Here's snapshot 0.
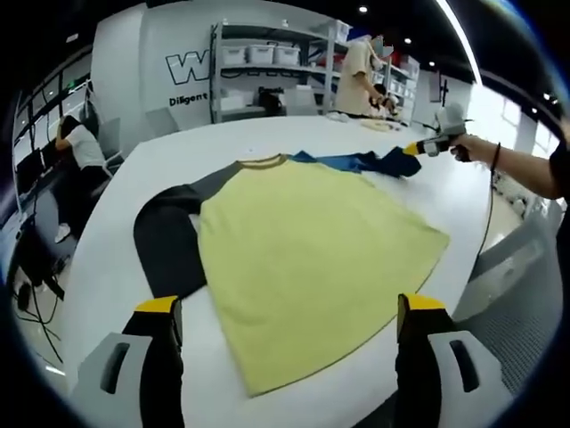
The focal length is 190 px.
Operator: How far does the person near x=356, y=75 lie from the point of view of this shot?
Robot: about 108.8cm
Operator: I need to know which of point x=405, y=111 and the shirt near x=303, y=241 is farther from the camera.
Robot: point x=405, y=111
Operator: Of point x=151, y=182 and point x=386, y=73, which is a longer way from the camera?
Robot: point x=386, y=73
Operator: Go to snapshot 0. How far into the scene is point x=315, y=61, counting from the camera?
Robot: about 205.8cm
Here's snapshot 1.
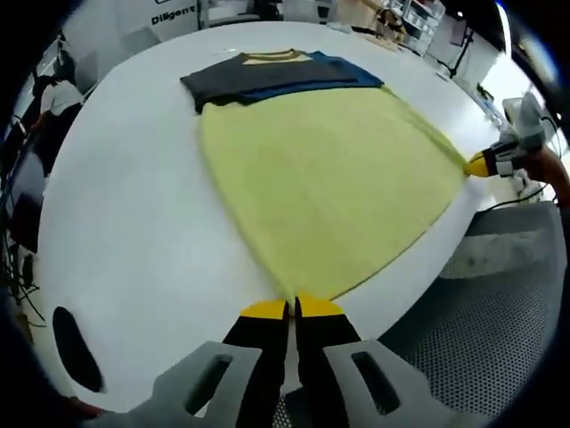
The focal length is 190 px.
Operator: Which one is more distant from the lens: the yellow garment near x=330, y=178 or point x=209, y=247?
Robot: the yellow garment near x=330, y=178
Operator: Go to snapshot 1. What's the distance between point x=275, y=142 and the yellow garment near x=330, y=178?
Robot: about 6.6cm
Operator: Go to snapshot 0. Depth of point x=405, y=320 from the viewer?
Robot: about 7.1cm
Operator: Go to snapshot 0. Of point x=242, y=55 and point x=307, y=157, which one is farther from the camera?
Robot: point x=242, y=55
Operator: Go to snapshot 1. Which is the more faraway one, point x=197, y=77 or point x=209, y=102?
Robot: point x=197, y=77
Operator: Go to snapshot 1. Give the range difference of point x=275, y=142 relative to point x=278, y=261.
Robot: about 4.7cm
